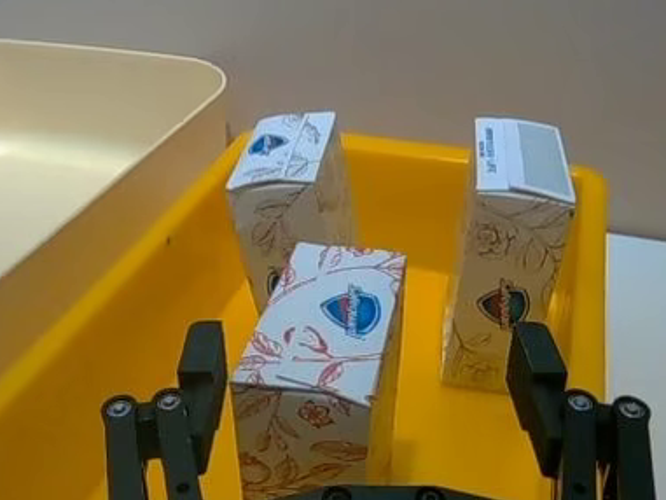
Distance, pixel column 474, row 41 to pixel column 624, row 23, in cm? 7.5 centimetres
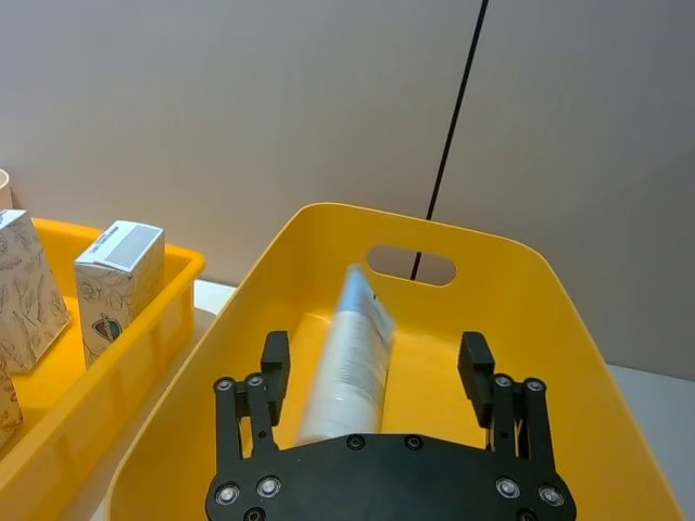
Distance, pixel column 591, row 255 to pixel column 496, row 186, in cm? 10.7 centimetres
